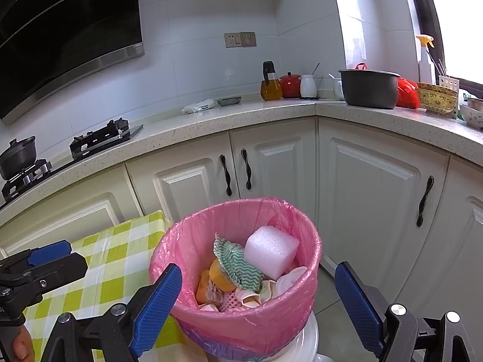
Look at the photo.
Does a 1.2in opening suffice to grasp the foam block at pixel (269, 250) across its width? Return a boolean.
false
